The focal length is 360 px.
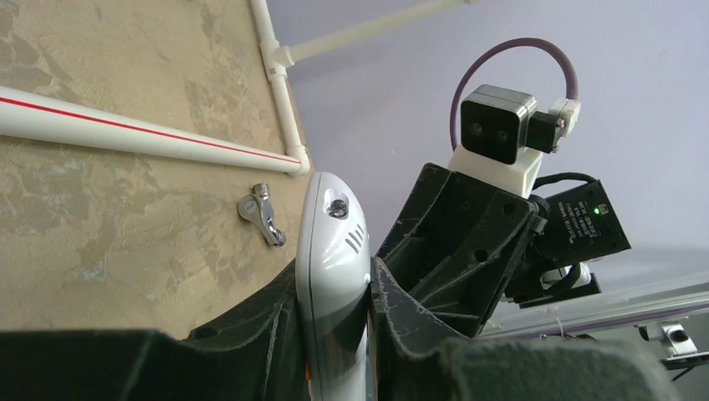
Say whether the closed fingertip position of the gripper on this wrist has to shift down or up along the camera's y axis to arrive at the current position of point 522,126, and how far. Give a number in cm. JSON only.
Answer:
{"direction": "up", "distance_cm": 7.0}

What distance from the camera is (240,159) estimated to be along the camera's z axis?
40.3 centimetres

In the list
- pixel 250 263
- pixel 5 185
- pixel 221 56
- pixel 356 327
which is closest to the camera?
pixel 356 327

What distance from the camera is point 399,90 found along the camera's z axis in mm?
776

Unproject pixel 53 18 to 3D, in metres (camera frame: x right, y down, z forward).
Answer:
(-0.207, -0.125, 0.240)

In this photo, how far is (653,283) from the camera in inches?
31.14

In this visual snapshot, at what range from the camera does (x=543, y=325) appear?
77.3cm

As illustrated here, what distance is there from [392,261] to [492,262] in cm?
6.0

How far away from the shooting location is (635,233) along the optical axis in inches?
30.50

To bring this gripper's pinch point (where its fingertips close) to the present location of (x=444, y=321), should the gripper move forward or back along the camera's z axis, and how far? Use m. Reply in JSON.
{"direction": "forward", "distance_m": 0.063}

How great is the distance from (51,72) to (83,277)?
0.440 ft

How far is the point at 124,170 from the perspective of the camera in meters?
0.266

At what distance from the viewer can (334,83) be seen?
79.2cm

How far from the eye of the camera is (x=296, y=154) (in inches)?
23.63

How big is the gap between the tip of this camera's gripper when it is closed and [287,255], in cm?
38.0

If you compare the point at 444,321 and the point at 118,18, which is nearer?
the point at 444,321

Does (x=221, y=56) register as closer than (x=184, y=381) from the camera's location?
No

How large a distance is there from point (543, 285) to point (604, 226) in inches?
3.30

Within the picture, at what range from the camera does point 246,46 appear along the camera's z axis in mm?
558

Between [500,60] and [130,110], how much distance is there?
69.6cm

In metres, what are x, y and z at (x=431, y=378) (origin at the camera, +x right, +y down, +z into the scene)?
(0.008, 0.020, 0.042)

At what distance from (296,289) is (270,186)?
1.404 feet

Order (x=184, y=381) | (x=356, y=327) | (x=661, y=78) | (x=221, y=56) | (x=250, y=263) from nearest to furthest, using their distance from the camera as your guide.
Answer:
(x=184, y=381)
(x=356, y=327)
(x=250, y=263)
(x=221, y=56)
(x=661, y=78)

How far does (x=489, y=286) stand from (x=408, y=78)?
63.7 cm

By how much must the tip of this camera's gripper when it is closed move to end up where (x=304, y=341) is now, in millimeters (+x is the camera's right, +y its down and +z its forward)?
(-9, 18, -39)

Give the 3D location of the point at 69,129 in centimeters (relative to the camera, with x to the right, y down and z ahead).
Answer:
(-17.1, -4.3, 20.9)

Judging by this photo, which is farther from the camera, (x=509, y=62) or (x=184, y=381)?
(x=509, y=62)
